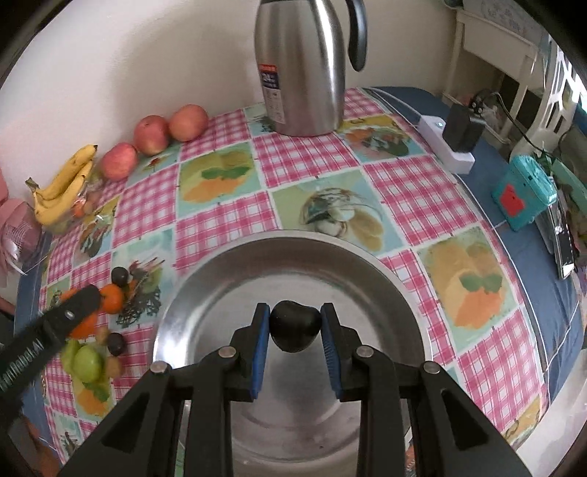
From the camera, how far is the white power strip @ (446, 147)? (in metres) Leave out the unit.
0.24

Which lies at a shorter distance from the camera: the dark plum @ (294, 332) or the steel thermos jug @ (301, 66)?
dark plum

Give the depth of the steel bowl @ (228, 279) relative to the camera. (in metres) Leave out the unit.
0.20

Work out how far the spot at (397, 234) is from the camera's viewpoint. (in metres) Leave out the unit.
0.22

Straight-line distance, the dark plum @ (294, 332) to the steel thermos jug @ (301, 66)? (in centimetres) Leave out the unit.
29

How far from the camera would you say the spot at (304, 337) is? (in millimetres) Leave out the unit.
112

